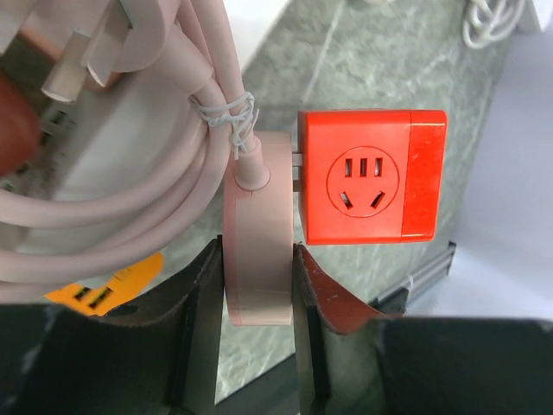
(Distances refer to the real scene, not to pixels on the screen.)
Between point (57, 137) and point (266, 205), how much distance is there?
0.248 ft

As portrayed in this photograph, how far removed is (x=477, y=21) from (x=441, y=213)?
0.940 feet

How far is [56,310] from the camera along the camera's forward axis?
0.112 feet

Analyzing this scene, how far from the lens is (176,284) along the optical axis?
0.098 m

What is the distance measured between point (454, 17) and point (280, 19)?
9.98 inches

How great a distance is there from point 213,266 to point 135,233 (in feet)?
0.093

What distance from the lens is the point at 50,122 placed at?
0.111 metres

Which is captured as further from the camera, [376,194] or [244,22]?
[376,194]

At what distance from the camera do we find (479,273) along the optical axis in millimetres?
643

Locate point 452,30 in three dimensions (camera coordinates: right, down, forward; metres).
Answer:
(0.196, -0.198, 0.370)

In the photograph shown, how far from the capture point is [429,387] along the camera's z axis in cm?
2.9

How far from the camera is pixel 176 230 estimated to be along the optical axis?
11.5 cm

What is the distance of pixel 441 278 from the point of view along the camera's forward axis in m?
0.675

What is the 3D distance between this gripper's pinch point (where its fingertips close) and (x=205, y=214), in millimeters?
97

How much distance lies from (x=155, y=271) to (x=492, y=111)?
23.06 inches

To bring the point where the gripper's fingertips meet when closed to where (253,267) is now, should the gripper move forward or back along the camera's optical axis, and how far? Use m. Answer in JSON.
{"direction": "back", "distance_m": 0.038}

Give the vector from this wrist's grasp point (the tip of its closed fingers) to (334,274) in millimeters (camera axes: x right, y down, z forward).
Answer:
(73, 56, 235)

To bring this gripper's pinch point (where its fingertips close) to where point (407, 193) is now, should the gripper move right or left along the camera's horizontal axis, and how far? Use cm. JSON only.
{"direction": "right", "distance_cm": 6.3}

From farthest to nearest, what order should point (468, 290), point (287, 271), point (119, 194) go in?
1. point (468, 290)
2. point (287, 271)
3. point (119, 194)

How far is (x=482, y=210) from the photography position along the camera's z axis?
606mm

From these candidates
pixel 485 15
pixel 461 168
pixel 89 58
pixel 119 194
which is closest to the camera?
pixel 89 58

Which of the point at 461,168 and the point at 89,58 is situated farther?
the point at 461,168

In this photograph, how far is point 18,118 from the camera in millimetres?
76

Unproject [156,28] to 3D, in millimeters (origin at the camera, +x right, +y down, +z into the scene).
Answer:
(-27, -42, 77)

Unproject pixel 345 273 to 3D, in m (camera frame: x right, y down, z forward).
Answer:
(0.083, 0.075, 0.400)

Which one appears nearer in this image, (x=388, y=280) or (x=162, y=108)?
(x=162, y=108)

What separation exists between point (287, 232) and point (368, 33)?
0.741 ft
